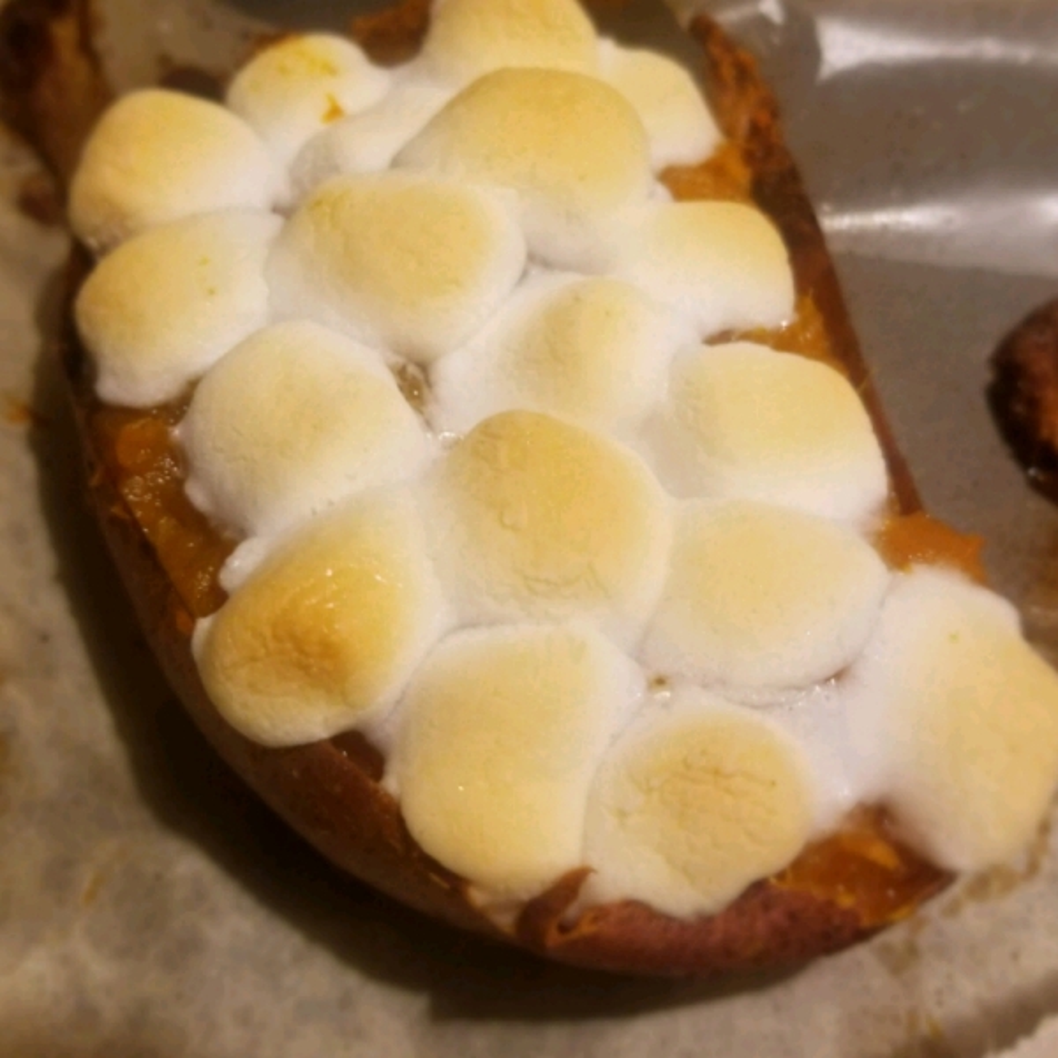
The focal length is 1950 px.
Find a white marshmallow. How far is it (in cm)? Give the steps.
Location: (508, 750)
Edge pixels: (462, 873), (554, 630)
Size in pixels = sqrt((554 - 462)^2 + (873 - 630)^2) = 260 px
Real size ≈ 2.0 cm
Depth = focal length * real size / size in pixels = 1950 * 2.0 / 260 = 15.0 cm
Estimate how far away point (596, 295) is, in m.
0.165
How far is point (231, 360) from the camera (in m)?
0.164
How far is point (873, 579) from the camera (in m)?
0.157
